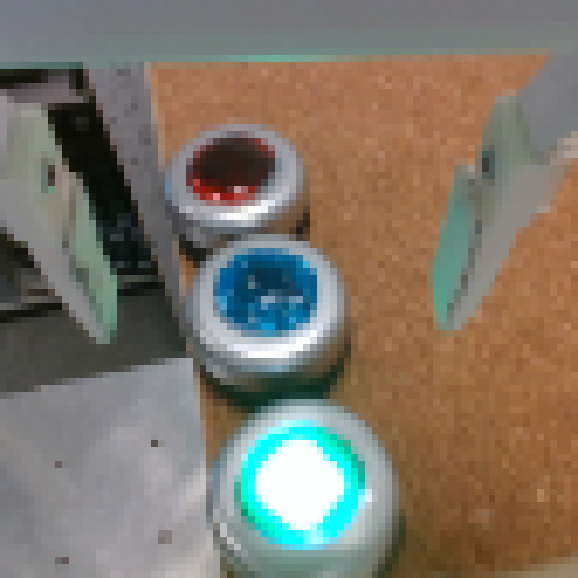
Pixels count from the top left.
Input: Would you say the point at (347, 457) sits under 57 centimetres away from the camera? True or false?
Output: True
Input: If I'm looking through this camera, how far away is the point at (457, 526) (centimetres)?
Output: 27.6 centimetres
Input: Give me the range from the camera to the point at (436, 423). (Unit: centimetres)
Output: 30.1 centimetres
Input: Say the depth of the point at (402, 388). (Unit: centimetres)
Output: 31.1 centimetres
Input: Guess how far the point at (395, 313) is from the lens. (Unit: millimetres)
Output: 334 millimetres
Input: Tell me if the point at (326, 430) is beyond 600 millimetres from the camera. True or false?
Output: False
